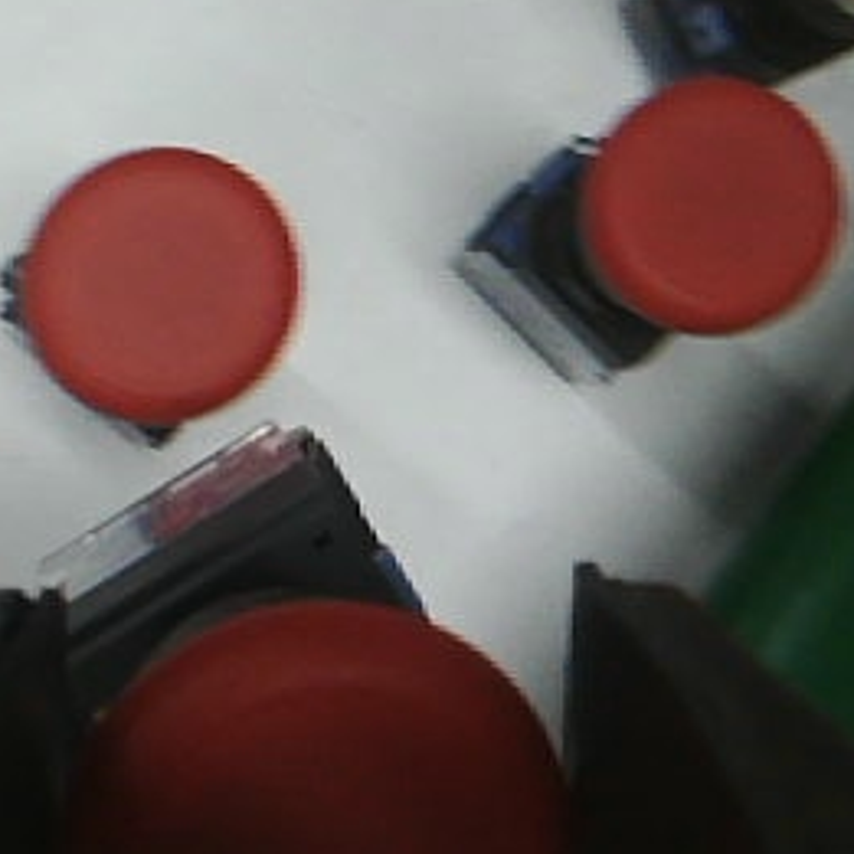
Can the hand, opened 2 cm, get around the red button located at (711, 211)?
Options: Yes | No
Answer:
No
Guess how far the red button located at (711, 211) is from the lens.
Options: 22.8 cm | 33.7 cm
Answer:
22.8 cm
